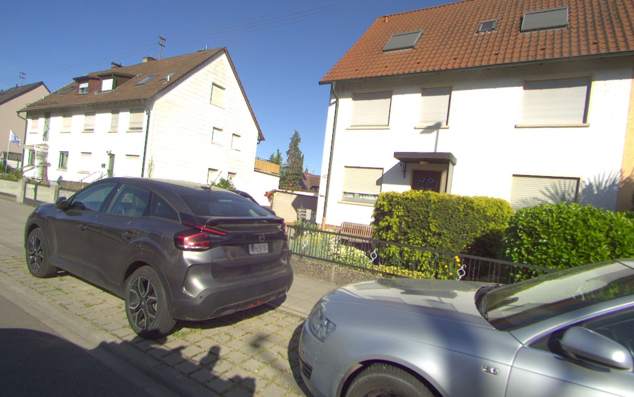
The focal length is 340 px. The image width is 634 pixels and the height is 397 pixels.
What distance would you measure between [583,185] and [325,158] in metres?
8.10

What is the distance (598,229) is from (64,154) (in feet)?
100.0

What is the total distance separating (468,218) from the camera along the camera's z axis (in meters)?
6.50

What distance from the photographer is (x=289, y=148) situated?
156ft

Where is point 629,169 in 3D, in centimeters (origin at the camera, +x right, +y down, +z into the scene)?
(800, -70, 882)

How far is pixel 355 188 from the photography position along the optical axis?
12.8 meters

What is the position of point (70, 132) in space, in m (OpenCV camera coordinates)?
(-17.73, -4.52, 24.43)

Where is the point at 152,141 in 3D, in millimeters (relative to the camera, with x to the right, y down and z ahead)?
(-9377, -3088, 19412)

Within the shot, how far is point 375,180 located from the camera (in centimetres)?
1236

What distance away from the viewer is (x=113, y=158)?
70.9 feet

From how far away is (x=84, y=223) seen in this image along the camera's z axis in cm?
396

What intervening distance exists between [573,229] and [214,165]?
2146cm

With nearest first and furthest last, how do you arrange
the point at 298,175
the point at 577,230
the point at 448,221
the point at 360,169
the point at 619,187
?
1. the point at 577,230
2. the point at 448,221
3. the point at 619,187
4. the point at 360,169
5. the point at 298,175

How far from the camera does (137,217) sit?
3585mm

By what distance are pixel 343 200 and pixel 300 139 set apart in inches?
1430

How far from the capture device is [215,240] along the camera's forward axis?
3.17m

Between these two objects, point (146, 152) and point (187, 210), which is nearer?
point (187, 210)

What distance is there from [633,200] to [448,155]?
4488 millimetres

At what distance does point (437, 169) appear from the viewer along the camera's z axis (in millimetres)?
11216

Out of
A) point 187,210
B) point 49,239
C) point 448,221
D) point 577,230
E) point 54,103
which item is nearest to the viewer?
point 187,210

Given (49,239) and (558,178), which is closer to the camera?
(49,239)

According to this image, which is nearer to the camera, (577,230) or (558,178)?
(577,230)

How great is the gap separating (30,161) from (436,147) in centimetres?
3282
